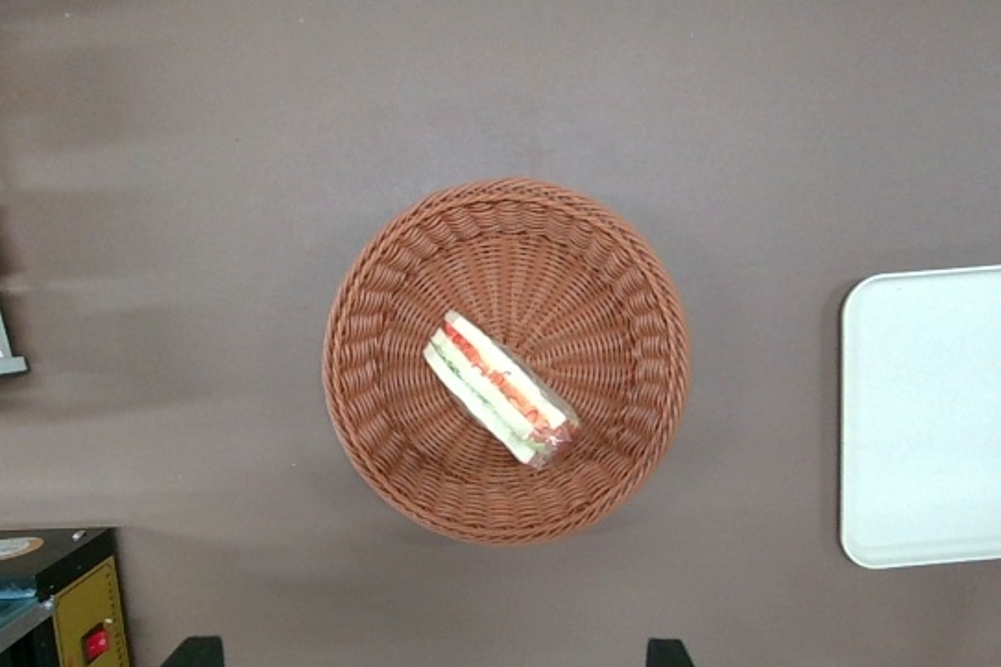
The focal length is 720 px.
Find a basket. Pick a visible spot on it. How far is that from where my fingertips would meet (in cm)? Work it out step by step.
Where the fingertips would meet: at (441, 649), depth ≈ 16.3 cm
Basket: at (383, 401), depth ≈ 62.1 cm
Forward = object depth − fingertip depth = 62.1 − 16.3 = 45.8 cm
Right of the fingertips ≈ -8.4 cm
Down from the fingertips ≈ -6.8 cm
Straight-line distance = √(forward² + right² + down²) = √(45.8² + (-8.4)² + (-6.8)²) = 47.1 cm
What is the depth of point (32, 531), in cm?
64.2
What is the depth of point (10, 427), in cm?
63.8
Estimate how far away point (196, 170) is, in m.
0.600
